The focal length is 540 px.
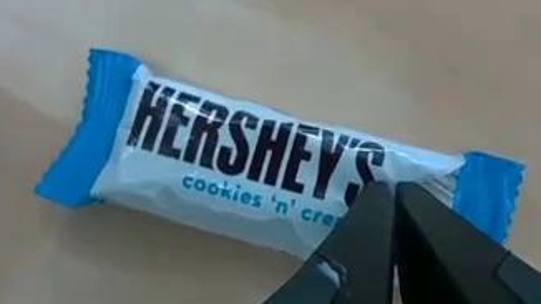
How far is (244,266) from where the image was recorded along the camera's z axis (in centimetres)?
11.5

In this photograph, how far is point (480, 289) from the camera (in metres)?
0.064

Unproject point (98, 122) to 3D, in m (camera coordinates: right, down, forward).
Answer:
(-0.034, -0.006, 0.116)

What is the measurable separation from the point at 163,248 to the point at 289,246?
0.089 feet

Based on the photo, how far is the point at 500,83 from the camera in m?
0.107

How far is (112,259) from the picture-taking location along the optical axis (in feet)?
0.392

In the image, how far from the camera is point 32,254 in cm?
12.3

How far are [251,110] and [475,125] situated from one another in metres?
0.046

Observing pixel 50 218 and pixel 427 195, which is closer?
pixel 427 195

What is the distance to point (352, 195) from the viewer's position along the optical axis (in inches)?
4.18

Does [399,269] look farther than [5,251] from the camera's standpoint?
No

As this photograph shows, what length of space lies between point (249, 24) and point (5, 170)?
0.198 feet

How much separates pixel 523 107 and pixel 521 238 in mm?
27

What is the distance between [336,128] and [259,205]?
0.021m

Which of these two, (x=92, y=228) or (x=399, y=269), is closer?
(x=399, y=269)

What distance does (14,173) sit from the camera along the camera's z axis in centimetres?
12.4

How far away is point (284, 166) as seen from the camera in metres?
0.107

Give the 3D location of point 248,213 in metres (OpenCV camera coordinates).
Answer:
(-0.004, 0.012, 0.107)

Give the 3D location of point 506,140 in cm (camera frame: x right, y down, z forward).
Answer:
(4.9, -0.2, 10.6)

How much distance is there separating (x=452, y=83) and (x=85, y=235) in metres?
0.083

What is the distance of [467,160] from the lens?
105 mm
